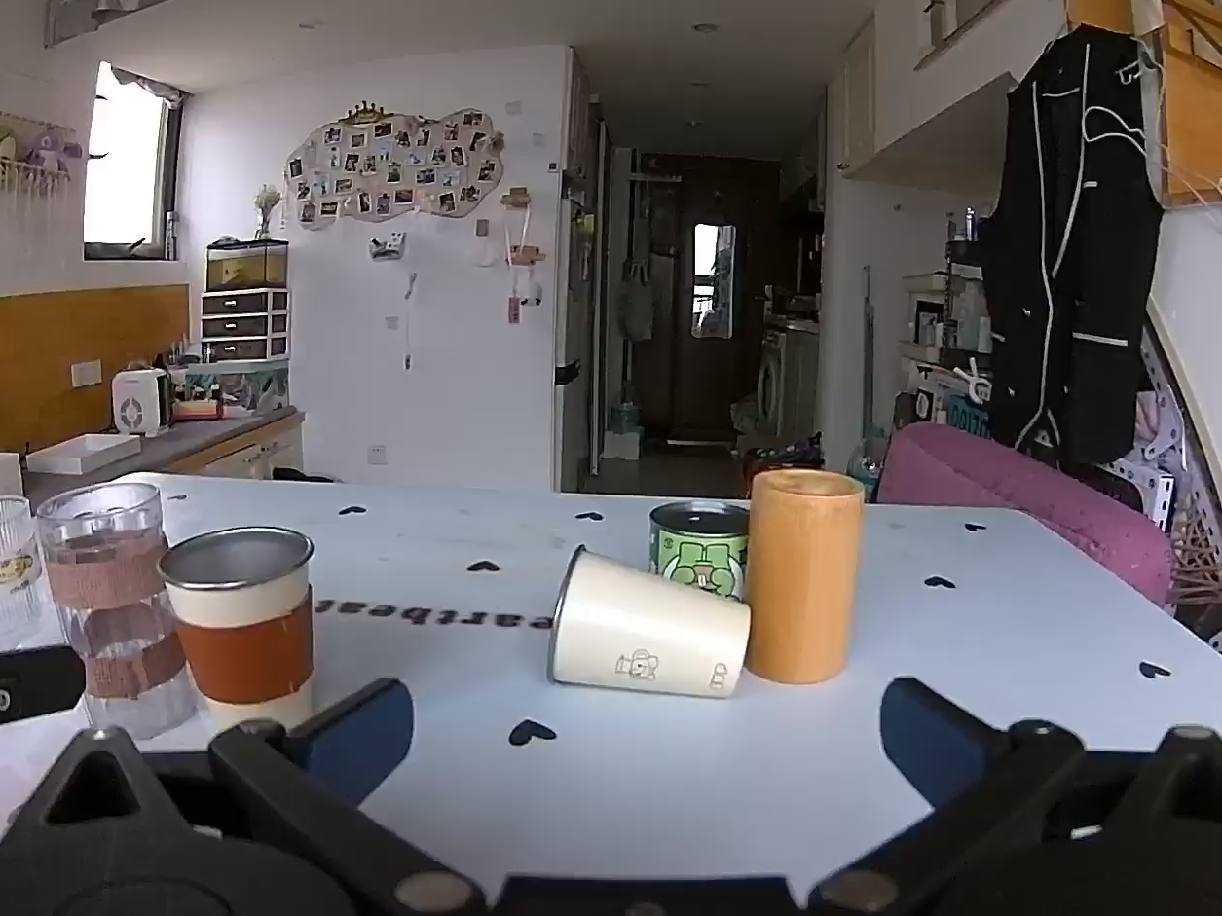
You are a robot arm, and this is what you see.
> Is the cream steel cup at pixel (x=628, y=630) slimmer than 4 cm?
Nope.
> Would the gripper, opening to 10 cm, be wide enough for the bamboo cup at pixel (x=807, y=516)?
Yep.
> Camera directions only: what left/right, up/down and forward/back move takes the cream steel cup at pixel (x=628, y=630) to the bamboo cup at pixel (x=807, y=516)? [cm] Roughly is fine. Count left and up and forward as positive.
[-10, 6, 2]
